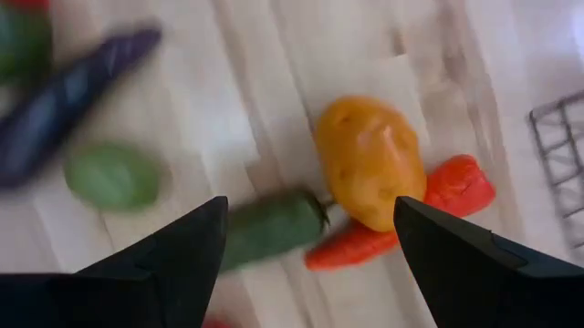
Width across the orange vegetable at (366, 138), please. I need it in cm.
5.9

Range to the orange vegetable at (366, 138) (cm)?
18.0

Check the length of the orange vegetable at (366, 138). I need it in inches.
3.5

